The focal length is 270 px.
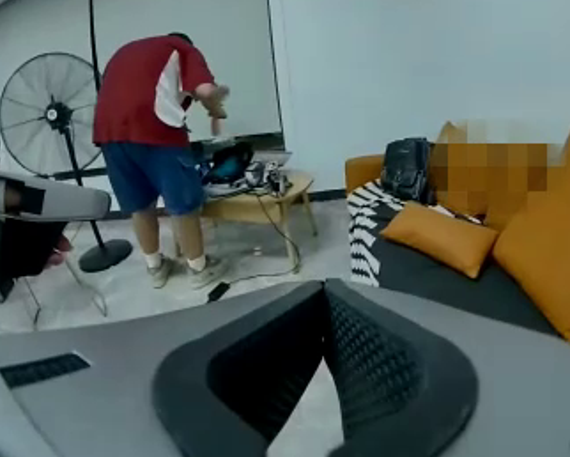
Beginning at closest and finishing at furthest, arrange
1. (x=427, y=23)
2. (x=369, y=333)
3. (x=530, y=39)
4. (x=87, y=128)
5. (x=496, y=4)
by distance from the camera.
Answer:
1. (x=369, y=333)
2. (x=530, y=39)
3. (x=496, y=4)
4. (x=427, y=23)
5. (x=87, y=128)

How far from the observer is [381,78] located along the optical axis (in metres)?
1.647

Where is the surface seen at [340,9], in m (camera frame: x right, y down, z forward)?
(0.369, -1.550, 1.465)

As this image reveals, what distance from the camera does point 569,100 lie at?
496 millimetres

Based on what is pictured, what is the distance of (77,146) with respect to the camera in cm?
160.6

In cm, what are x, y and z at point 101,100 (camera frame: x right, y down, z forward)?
(-86.8, -53.0, 103.4)

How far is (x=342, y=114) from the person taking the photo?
1835 mm

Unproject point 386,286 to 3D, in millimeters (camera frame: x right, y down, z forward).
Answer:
(310, 190, 819)

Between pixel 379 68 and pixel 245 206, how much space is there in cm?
137.9

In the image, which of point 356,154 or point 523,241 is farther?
point 356,154

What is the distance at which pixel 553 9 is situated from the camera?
1.320ft

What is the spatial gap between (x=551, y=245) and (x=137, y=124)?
1.484m

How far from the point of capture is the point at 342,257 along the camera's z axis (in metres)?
1.557

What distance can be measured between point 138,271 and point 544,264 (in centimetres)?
198.8

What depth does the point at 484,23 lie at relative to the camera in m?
0.743

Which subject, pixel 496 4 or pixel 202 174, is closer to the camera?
pixel 496 4

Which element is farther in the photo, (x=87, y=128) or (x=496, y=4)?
(x=87, y=128)

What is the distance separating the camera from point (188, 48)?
1.022 m

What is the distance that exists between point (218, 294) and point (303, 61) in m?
1.651

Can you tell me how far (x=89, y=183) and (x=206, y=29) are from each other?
178.3 centimetres

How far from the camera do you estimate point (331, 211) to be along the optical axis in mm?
2071

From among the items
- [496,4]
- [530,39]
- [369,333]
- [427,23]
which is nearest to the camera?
[369,333]

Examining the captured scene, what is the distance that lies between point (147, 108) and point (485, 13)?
1.549 m
